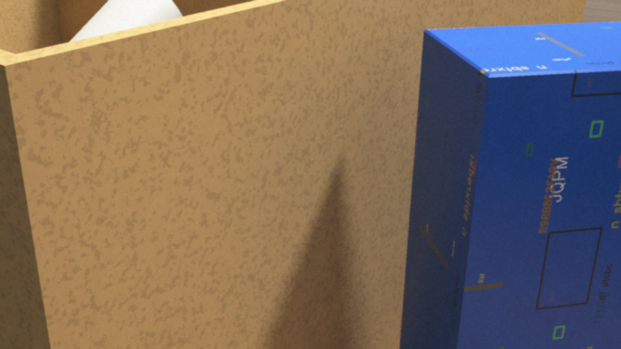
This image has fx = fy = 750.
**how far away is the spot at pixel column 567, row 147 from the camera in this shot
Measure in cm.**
Approx. 25.5 cm.

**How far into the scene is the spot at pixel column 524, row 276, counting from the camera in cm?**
Approx. 27.5 cm.

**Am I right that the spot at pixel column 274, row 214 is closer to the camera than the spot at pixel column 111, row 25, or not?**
Yes.

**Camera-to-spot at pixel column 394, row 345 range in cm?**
Approx. 40.6 cm.

